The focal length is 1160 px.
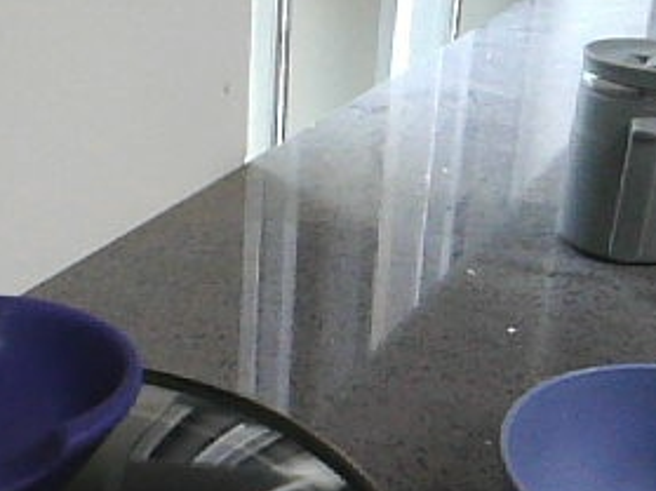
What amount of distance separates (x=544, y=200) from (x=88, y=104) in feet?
1.109

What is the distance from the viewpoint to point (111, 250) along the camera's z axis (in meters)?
0.696

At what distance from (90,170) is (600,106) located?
0.306m

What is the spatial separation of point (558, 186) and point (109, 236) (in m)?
0.335

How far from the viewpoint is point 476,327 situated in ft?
2.110

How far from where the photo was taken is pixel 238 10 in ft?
2.596

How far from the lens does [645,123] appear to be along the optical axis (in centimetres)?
68.4

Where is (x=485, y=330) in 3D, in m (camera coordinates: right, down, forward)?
(0.086, 0.047, 0.641)

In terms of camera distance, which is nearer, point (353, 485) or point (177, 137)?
point (353, 485)

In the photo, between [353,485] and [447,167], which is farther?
[447,167]

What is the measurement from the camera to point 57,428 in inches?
7.29

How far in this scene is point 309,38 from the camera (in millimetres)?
1737

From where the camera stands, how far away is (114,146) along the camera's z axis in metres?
0.688

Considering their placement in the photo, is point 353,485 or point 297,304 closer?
point 353,485

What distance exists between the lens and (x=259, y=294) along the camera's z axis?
25.94 inches

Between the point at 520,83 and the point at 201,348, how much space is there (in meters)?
0.599

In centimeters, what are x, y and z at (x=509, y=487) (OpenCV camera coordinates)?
(6.1, 8.2, 39.5)

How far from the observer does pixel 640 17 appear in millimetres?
1401

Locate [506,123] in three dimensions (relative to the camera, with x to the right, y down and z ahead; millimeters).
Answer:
(150, -103, 984)

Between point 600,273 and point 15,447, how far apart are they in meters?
0.571

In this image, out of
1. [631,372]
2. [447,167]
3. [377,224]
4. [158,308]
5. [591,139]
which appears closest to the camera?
[631,372]

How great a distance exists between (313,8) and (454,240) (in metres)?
1.033

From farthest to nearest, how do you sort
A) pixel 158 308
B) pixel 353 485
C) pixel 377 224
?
pixel 377 224, pixel 158 308, pixel 353 485
